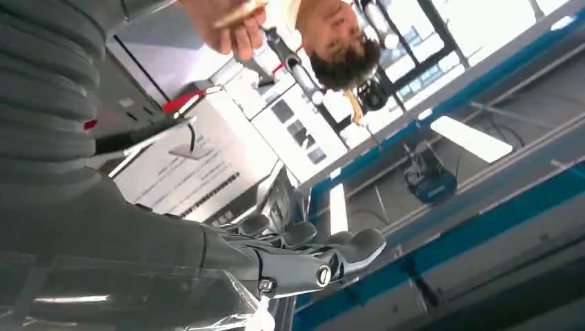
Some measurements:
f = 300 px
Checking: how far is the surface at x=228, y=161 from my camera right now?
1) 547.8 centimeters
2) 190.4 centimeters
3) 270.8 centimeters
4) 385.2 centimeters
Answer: 1
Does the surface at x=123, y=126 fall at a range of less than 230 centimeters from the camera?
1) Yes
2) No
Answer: 1
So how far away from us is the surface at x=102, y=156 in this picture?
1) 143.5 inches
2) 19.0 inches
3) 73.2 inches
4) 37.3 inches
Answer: 4
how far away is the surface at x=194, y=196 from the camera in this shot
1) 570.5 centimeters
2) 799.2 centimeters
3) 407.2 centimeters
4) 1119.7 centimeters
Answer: 1
